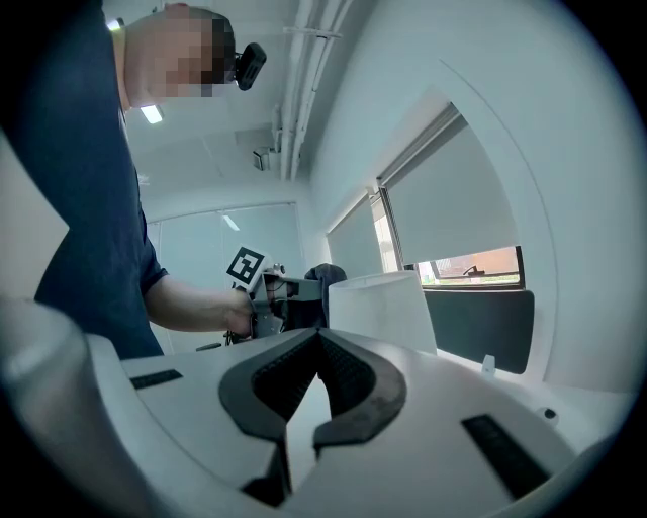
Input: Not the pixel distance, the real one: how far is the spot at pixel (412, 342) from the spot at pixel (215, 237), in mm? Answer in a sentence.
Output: The Euclidean distance from the spot at pixel (412, 342) to the spot at pixel (215, 237) measures 2679 mm.
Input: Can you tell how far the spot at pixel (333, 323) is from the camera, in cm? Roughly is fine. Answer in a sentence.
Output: The distance from the camera to the spot at pixel (333, 323) is 17 cm.
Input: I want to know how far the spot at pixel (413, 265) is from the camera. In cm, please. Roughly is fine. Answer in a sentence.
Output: Along the camera's viewing axis, the spot at pixel (413, 265) is 104 cm out.
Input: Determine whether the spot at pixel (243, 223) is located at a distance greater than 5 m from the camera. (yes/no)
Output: no
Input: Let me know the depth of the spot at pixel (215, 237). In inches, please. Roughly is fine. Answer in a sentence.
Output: The spot at pixel (215, 237) sits 83 in from the camera.
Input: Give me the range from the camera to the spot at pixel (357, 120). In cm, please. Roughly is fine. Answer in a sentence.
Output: The spot at pixel (357, 120) appears at a camera distance of 90 cm.
